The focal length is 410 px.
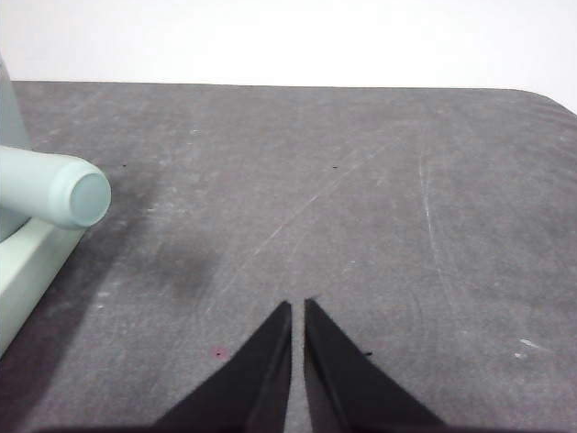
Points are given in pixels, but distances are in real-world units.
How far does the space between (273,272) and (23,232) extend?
6.34 inches

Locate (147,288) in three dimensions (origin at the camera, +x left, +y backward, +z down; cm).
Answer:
(9.9, -29.2, 5.0)

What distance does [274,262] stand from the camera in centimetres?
31.8

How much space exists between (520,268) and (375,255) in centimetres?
11.1

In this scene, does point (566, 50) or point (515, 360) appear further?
point (566, 50)

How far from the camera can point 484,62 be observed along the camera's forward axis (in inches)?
26.17

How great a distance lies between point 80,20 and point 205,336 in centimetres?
58.9

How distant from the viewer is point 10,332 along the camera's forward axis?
0.733 ft

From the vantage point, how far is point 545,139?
52.8 cm

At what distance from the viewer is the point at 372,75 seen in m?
0.677

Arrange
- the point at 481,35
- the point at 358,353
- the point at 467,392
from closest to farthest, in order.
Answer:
the point at 358,353 → the point at 467,392 → the point at 481,35

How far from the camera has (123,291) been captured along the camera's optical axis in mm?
290

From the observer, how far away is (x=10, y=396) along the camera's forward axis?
0.223 m

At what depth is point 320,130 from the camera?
53.4 cm

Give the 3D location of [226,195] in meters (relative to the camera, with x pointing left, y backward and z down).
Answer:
(0.060, -0.397, -0.020)

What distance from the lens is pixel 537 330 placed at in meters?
0.269

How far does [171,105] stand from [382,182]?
1.101ft

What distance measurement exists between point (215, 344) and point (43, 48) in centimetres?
62.2

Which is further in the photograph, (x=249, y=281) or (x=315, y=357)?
(x=249, y=281)

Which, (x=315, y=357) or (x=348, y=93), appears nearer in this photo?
(x=315, y=357)

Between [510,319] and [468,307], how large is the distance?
27 mm

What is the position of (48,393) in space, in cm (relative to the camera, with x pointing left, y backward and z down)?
(12.9, -22.6, 9.5)

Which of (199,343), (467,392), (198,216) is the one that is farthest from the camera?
(198,216)
